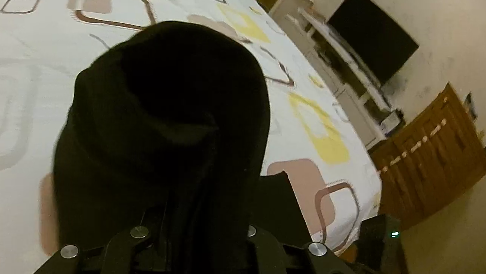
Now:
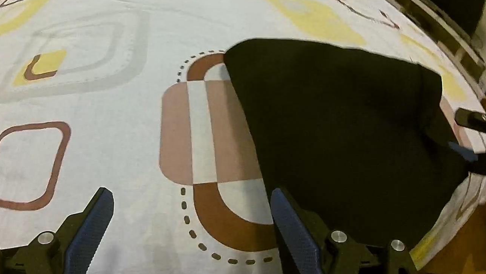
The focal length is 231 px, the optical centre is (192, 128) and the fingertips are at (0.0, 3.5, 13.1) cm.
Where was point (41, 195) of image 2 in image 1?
out of view
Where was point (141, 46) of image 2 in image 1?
[27, 120]
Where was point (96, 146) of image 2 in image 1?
out of view
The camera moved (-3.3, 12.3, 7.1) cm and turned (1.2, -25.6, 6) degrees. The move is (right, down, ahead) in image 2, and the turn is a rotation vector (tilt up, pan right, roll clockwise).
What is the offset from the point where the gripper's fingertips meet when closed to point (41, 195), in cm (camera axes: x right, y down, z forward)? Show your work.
Same point in image 1: out of view, so can't triangulate
Estimated depth: about 15.7 cm
Right of the camera: about -12.6 cm
Down from the camera: about 5.6 cm
From the fingertips = (right, down, depth) - fingertips = (-12.6, 5.6, 15.7) - (0.0, 3.5, 13.1) = (-12.6, 2.1, 2.6) cm
Would the fingertips close on that exact spot? no
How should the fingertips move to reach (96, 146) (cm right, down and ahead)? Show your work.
Same point in image 1: out of view, so can't triangulate
Estimated depth: about 19.0 cm
Right of the camera: about -8.4 cm
Down from the camera: about 1.6 cm
From the fingertips = (right, down, depth) - fingertips = (-8.4, 1.6, 19.0) - (0.0, 3.5, 13.1) = (-8.4, -1.9, 5.9) cm
Would the fingertips close on that exact spot? no
